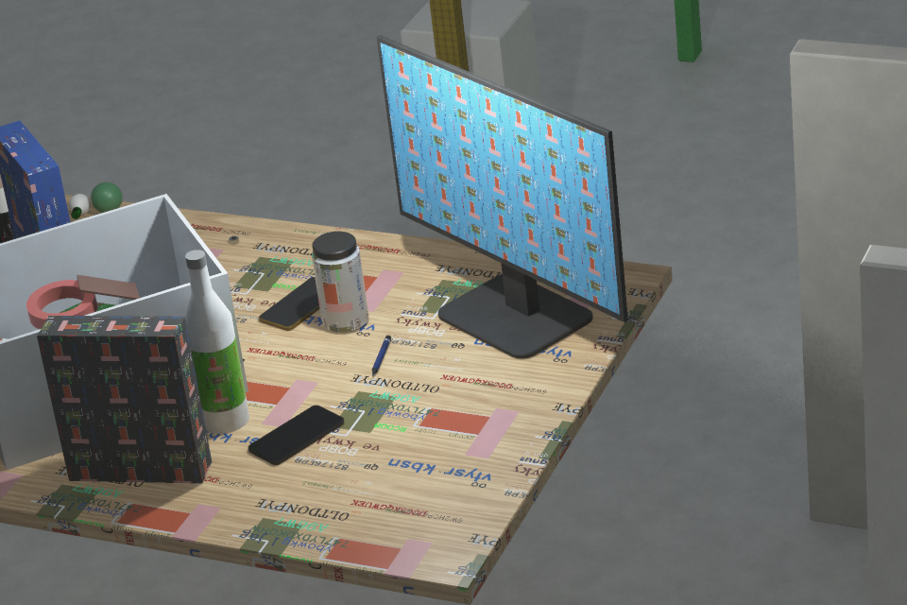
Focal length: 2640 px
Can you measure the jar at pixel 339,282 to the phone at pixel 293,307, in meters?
0.16 m

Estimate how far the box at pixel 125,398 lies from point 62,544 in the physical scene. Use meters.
1.30 m

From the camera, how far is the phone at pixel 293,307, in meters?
4.38 m

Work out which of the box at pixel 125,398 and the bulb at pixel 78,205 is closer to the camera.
the box

